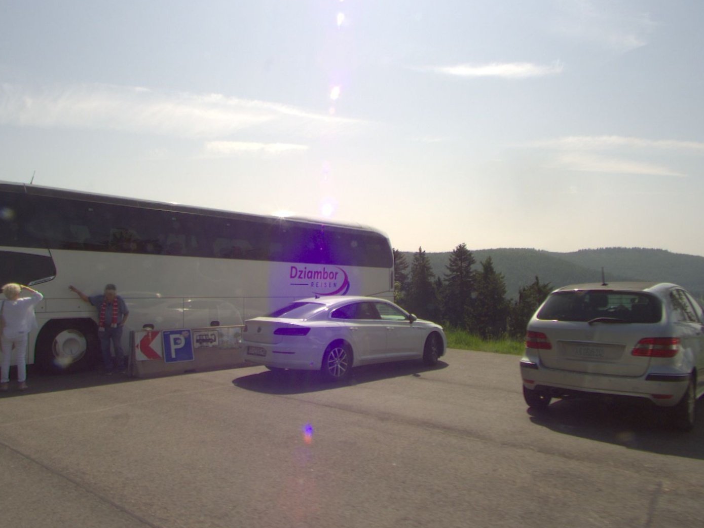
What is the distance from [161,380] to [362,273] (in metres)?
7.64

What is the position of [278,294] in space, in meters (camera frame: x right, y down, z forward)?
(-1.88, 0.76, 12.54)

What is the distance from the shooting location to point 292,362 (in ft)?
26.0

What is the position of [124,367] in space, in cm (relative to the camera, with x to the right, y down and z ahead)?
(-435, 190, 915)

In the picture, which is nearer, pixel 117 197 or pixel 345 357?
pixel 345 357

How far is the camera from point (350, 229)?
1479cm

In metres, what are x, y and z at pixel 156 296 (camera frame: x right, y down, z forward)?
(-4.08, 0.65, 10.06)

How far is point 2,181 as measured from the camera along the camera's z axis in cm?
826

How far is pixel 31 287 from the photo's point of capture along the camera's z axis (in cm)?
834

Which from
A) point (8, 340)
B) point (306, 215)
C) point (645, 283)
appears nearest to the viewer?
point (645, 283)

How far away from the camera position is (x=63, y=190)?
895 cm

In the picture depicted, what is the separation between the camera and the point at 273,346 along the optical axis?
799cm

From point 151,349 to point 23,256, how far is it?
106 inches

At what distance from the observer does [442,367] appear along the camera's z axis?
10411 millimetres

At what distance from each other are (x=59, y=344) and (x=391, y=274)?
987cm

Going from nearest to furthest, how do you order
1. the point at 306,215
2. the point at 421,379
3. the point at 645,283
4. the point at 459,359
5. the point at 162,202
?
1. the point at 645,283
2. the point at 421,379
3. the point at 162,202
4. the point at 459,359
5. the point at 306,215

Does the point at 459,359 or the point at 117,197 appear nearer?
the point at 117,197

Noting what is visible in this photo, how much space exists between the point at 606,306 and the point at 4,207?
10.8m

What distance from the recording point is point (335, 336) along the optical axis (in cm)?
839

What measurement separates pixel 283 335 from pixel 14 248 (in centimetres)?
490

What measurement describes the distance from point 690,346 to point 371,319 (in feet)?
16.1

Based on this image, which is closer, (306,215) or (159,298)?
(159,298)

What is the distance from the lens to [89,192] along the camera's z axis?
9.33 metres
